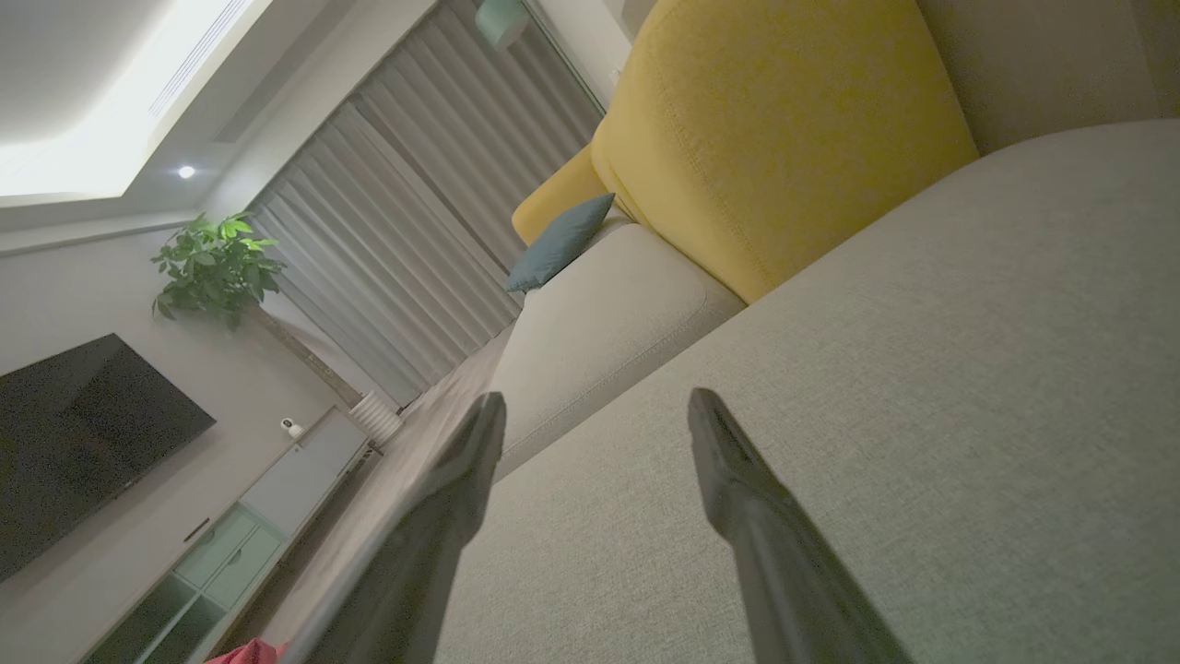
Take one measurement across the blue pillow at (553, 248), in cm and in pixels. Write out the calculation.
Physical size ~ 54.7 cm
Endpoints: (512, 291), (609, 193)
Size in pixels = sqrt((609 - 512)**2 + (291 - 193)**2) = 138 px
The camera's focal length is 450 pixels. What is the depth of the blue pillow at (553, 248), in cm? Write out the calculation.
Distance = focal length * physical size / size in pixels = 450 * 54.7 / 138 = 178.4 cm
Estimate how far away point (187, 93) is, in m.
2.55
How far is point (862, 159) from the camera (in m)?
0.51
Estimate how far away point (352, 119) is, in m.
3.39
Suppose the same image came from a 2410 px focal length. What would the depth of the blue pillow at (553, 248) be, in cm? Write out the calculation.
Distance = focal length * physical size / size in pixels = 2410 * 54.7 / 138 = 955.3 cm
